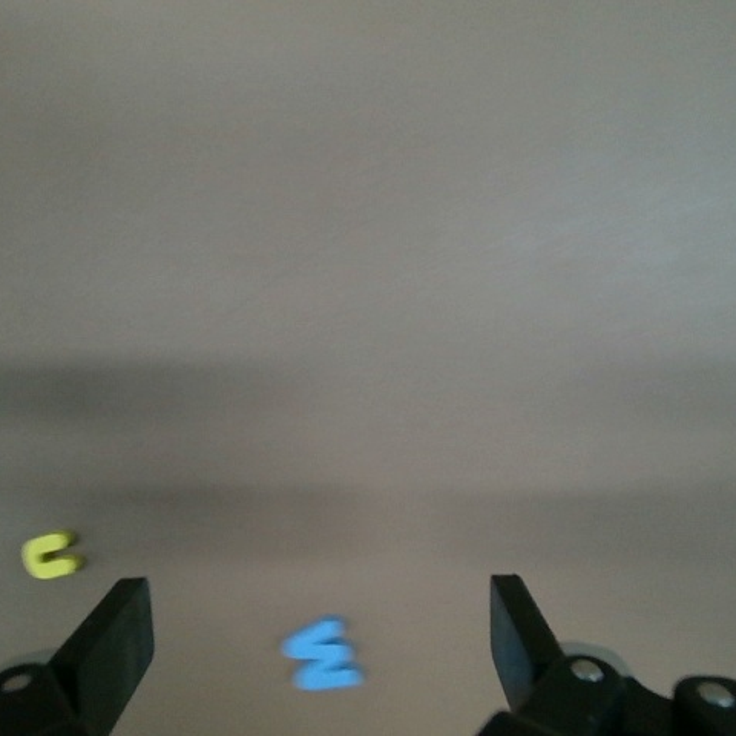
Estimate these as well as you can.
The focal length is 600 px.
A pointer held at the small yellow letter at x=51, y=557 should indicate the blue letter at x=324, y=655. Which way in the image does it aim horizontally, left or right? Right
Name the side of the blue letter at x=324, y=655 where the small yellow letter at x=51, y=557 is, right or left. Left
